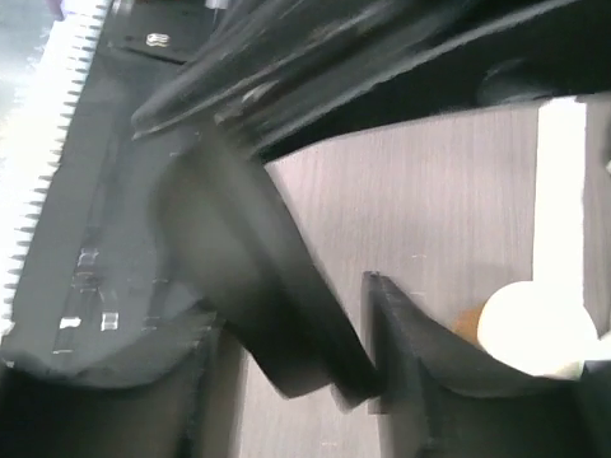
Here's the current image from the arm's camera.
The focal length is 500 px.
| lens-to-surface at (x=215, y=174) distance | 102 millimetres |
| measured depth of the surface at (x=596, y=164) | 515 millimetres |
| dist the surface at (x=215, y=174) to the surface at (x=349, y=281) | 335 millimetres |
